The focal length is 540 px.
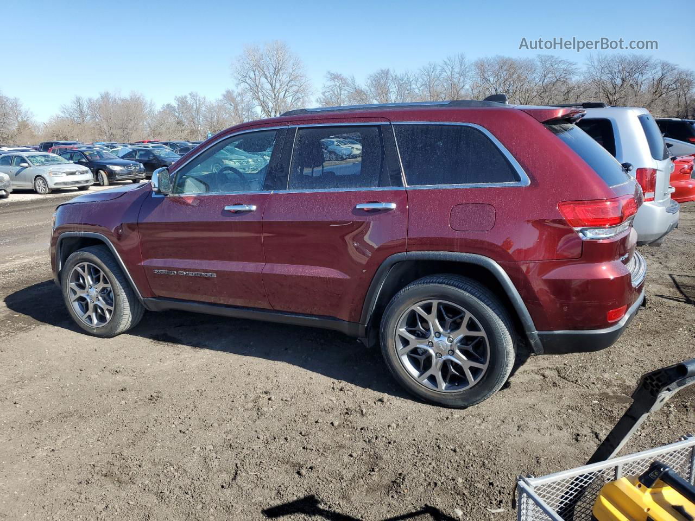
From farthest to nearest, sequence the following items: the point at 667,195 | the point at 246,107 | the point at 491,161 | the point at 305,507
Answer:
the point at 246,107
the point at 667,195
the point at 491,161
the point at 305,507

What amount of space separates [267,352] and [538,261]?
2.36 meters

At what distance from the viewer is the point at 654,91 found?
51.9 metres

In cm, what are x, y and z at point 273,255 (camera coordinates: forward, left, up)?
(400, 54, 4)

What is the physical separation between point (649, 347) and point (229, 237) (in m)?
3.45

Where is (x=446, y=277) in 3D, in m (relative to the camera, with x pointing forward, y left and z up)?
(3.47, -0.63, -0.11)

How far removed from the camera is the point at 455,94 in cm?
5475

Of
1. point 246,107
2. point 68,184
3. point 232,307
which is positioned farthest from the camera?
point 246,107

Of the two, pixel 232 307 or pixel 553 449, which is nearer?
pixel 553 449

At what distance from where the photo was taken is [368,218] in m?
3.60

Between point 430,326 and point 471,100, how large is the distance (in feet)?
5.15

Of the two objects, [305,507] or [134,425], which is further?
[134,425]

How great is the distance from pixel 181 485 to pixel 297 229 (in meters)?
1.81

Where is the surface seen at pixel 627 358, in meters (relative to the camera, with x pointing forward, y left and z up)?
(4.20, -2.17, -0.76)

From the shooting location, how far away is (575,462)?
293cm

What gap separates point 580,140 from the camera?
3.53 m

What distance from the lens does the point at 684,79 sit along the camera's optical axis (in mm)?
50875

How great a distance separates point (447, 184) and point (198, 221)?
1982 mm

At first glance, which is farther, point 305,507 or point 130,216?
point 130,216

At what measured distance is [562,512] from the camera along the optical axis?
1.87m

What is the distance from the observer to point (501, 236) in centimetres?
323

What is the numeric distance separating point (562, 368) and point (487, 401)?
2.76 ft

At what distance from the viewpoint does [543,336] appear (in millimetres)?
3295
